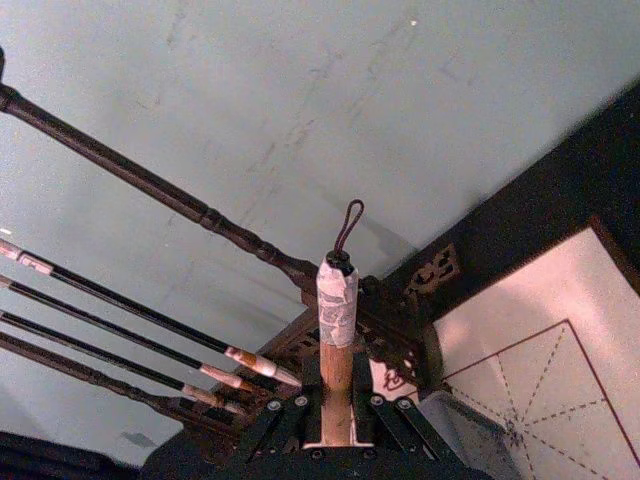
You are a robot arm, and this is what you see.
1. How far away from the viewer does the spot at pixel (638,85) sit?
Approx. 0.285 metres.
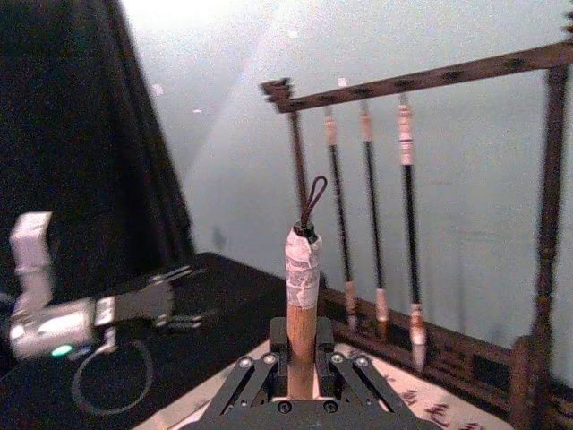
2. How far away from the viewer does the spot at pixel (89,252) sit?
Approx. 0.921 metres.
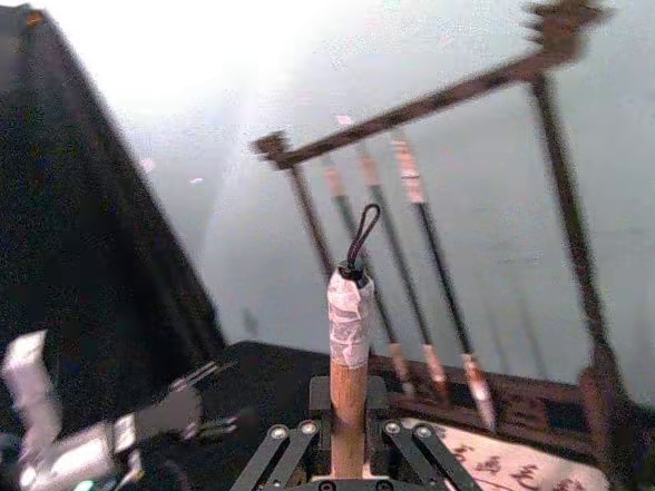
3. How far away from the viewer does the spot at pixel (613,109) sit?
Approx. 0.343 metres.
